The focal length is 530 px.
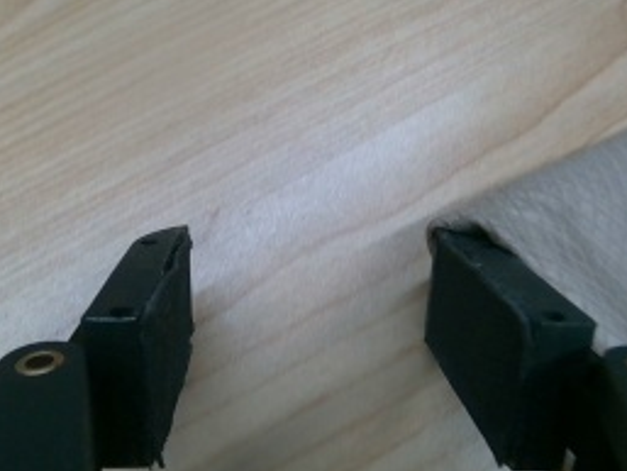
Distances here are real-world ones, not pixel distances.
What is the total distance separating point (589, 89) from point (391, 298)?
3.10 inches

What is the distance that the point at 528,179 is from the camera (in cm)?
12.1

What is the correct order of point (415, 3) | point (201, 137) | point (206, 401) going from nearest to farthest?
point (206, 401)
point (201, 137)
point (415, 3)

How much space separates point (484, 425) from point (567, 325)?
0.020 metres

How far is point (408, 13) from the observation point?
0.148 metres

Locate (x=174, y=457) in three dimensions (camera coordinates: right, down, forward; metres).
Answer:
(-0.027, 0.042, 0.098)

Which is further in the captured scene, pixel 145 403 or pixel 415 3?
pixel 415 3

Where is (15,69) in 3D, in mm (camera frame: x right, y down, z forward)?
(-77, -43, 129)

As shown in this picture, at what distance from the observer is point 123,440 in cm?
7.0

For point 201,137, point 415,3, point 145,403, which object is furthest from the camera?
point 415,3

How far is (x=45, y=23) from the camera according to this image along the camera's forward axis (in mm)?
136

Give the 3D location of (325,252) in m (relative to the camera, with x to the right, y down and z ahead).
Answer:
(0.002, 0.004, 0.118)

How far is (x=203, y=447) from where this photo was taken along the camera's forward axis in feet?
0.325

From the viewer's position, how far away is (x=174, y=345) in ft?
0.267

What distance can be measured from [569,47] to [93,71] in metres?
0.125

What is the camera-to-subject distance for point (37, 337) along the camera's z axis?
0.340ft

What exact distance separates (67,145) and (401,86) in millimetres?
85

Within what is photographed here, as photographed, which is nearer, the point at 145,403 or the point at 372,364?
the point at 145,403

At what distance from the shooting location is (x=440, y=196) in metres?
0.126

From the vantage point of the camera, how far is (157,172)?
12.2cm

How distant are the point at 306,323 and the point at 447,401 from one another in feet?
0.104

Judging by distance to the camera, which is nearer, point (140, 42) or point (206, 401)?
point (206, 401)

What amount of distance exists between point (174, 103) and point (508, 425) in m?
0.101
